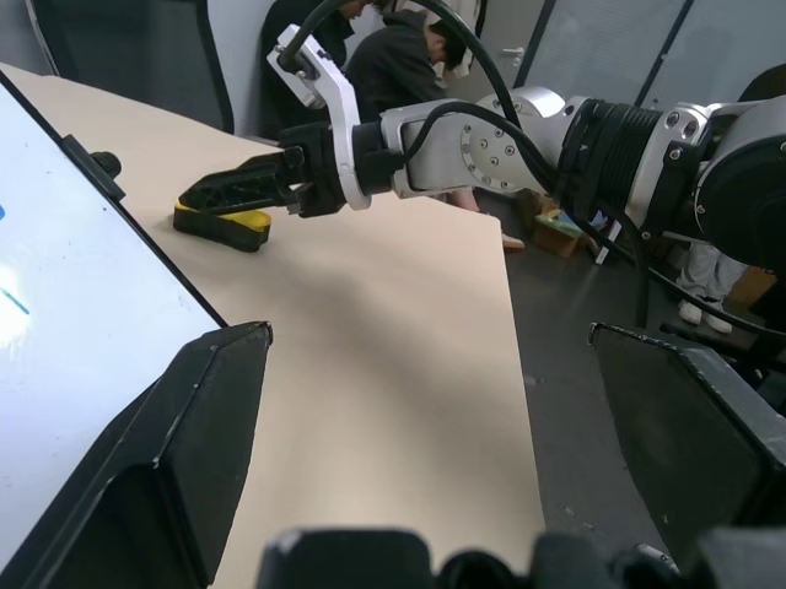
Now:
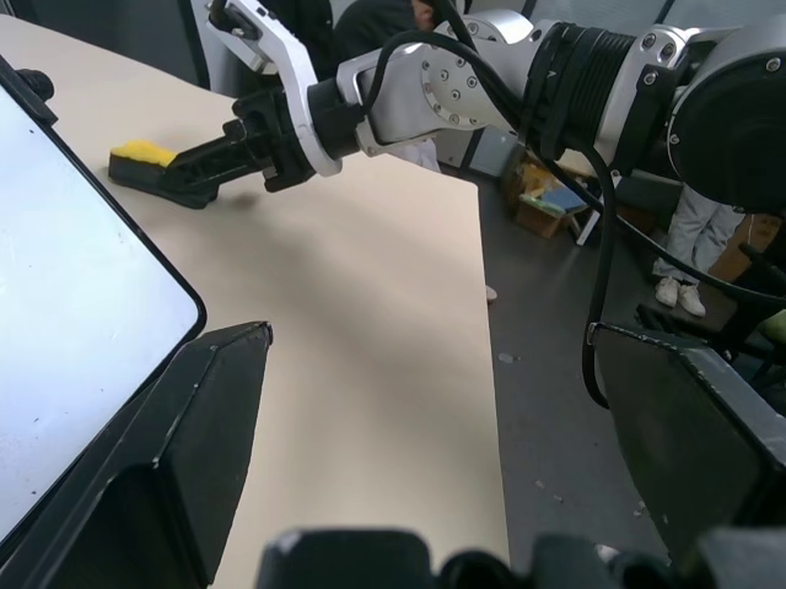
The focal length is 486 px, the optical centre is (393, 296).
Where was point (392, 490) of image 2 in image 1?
[436, 529]
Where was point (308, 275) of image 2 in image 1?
[343, 313]
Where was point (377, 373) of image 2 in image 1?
[415, 411]
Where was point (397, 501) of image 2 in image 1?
[442, 540]
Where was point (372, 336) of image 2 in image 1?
[408, 373]
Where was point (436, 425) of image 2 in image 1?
[475, 461]
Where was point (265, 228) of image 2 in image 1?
[299, 268]
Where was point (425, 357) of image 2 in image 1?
[460, 393]
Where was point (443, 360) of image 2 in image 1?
[478, 395]
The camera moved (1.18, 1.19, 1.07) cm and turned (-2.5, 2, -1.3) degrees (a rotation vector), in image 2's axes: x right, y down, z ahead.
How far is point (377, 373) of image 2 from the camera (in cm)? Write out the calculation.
Match in image 1: (415, 411)
Lens distortion: small
Corrected for the turn = (415, 411) rotated by (2.5, -2, 1.3) degrees = (396, 389)
Parallax in x = 396 - 377 = 19 px
Pixels from centre = 396 - 393 = 3 px
Depth = (focal length * move right - pixels from centre * move ahead) / parallax = (486 * 1.18 - 3 * 1.07) / 19 = (573.48 - 3.21) / 19 = 570.27 / 19 = 30.0 cm
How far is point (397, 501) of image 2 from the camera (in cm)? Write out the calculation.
Match in image 1: (442, 540)
Lens distortion: small
Corrected for the turn = (442, 540) rotated by (2.5, -2, 1.3) degrees = (419, 514)
Parallax in x = 419 - 397 = 22 px
Pixels from centre = 419 - 393 = 26 px
Depth = (focal length * move right - pixels from centre * move ahead) / parallax = (486 * 1.18 - 26 * 1.07) / 22 = (573.48 - 27.82) / 22 = 545.66 / 22 = 24.8 cm
